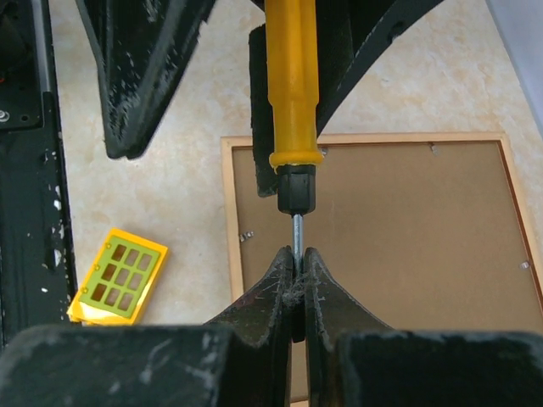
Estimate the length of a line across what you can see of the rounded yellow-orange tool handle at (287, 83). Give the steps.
Physical size: about 1.7 cm
Edges: (268, 84), (317, 82)
Size in pixels = sqrt((317 - 268)^2 + (84 - 82)^2) = 49 px
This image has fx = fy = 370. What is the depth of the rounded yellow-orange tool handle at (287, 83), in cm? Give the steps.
Depth = focal length * physical size / size in pixels = 370 * 1.7 / 49 = 12.8 cm
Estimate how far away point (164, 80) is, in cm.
9.0
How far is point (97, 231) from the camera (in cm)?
41.9
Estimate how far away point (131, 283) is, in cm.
38.3
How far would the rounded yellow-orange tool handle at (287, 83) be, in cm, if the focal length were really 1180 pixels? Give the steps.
Depth = focal length * physical size / size in pixels = 1180 * 1.7 / 49 = 40.9 cm
